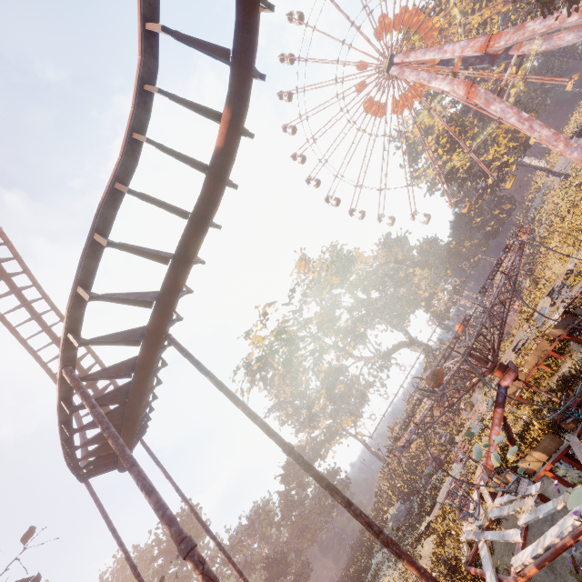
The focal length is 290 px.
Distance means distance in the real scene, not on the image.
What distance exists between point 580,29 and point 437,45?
1432 cm

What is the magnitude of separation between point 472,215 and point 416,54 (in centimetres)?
3032

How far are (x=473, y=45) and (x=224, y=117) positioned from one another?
43580mm

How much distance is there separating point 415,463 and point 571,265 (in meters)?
29.1

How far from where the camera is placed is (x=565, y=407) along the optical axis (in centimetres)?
615

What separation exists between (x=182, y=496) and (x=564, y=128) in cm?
10860

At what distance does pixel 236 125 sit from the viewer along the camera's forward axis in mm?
4906

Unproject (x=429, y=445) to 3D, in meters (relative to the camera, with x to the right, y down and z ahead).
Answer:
(16.66, 18.52, 34.97)

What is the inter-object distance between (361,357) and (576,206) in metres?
29.6

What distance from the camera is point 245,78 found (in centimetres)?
465

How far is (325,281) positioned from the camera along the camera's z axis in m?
46.0

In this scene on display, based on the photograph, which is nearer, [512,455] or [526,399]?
[512,455]

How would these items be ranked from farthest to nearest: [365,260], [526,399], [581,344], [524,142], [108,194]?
[365,260], [524,142], [526,399], [581,344], [108,194]

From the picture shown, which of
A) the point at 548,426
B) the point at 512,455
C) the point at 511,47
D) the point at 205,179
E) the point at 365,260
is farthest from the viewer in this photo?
the point at 365,260

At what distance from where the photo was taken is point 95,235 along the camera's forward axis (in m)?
4.72

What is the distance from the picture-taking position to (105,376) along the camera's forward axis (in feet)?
19.1

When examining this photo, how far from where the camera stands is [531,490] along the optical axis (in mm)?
7641

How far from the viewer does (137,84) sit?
14.4ft

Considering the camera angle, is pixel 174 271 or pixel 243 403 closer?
pixel 174 271

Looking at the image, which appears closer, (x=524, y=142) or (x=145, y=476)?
(x=145, y=476)

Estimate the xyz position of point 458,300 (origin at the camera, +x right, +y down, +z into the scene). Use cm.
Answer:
(3841, 219, 6662)

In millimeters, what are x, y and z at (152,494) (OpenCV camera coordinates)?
(-1906, 2794, 4000)

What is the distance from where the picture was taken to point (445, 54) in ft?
116
